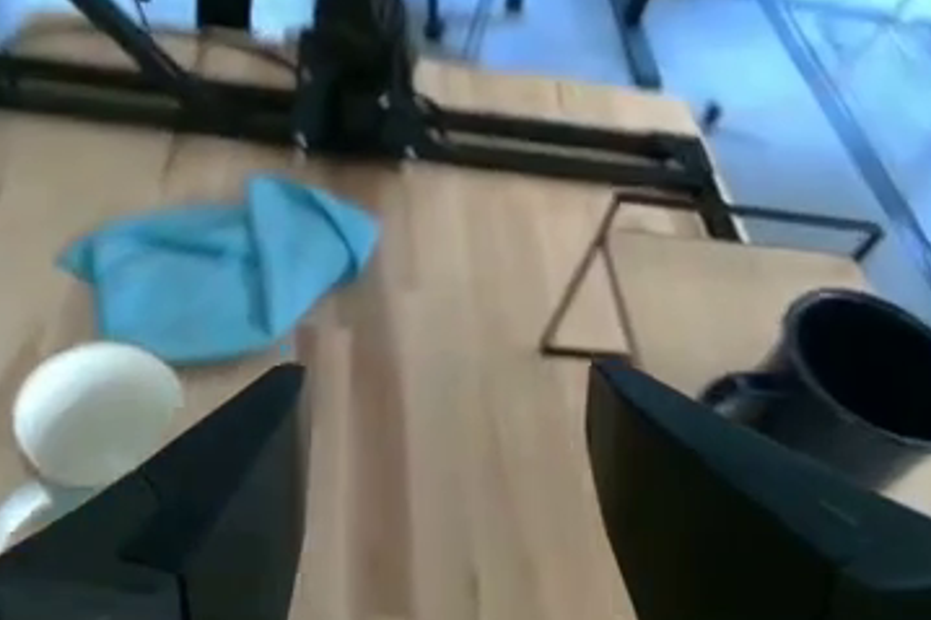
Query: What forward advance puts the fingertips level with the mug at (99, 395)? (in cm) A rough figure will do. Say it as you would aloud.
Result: Thirty-five centimetres.
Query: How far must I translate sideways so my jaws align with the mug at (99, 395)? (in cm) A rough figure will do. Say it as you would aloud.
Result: Eighteen centimetres left.
